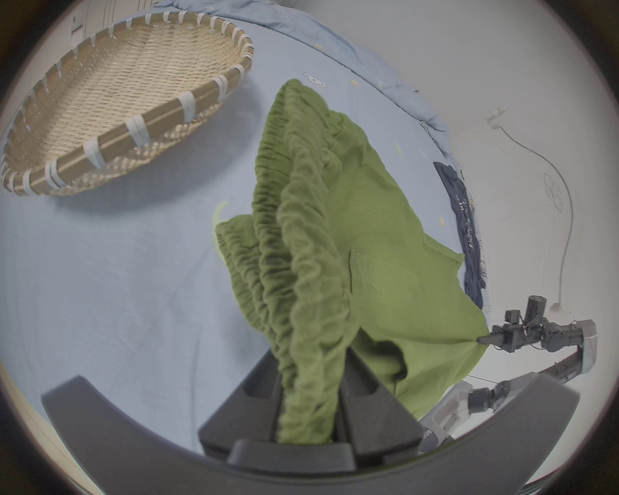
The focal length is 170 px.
Q: what is distance of the point at (217, 277) to the camera
A rough figure will do.
A: 116 mm.
Q: Give the depth of the point at (225, 340) relative to the camera. A rough figure will do.
A: 108 mm.
Q: How far is the point at (225, 340) located from the point at (217, 277)? A rough figure will do.
A: 49 mm.
